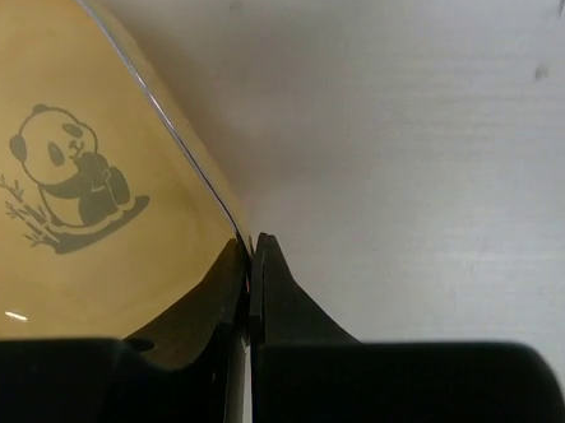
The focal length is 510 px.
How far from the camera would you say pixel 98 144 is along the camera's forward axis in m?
0.166

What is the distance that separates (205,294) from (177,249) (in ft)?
0.271

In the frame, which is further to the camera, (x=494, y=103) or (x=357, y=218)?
(x=357, y=218)

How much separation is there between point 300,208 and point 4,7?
116 millimetres

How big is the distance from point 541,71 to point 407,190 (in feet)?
0.176

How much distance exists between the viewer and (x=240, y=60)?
0.517ft

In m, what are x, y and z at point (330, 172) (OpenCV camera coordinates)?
(0.016, -0.013, 0.169)

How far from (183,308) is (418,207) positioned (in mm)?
104

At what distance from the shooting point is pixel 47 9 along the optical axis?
152 millimetres

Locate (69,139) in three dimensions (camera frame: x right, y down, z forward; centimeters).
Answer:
(-7.2, -2.4, 16.6)

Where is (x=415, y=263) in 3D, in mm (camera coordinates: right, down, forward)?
(47, 18, 179)

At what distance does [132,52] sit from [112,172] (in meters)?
0.041

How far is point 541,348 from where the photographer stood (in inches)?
7.35

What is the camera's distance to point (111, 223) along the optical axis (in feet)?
0.580

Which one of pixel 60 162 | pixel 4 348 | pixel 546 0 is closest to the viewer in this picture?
pixel 4 348

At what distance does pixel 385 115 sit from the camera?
16.0 centimetres

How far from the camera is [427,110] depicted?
0.158m

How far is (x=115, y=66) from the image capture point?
15.6 cm

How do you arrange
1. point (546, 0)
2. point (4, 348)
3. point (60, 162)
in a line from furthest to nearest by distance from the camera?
point (60, 162), point (546, 0), point (4, 348)

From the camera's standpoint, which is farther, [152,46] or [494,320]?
[494,320]

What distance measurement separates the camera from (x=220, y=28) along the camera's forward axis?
15.4cm

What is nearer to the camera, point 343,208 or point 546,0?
point 546,0

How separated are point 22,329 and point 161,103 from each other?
0.349 feet
